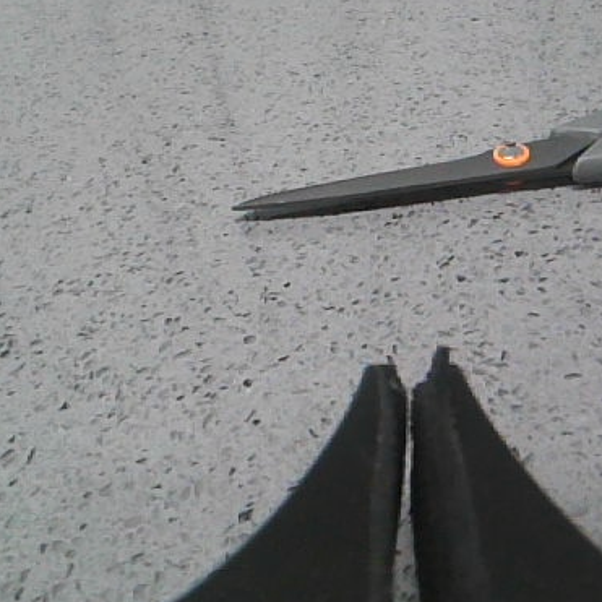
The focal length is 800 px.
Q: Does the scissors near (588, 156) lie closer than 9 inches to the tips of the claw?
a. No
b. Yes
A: b
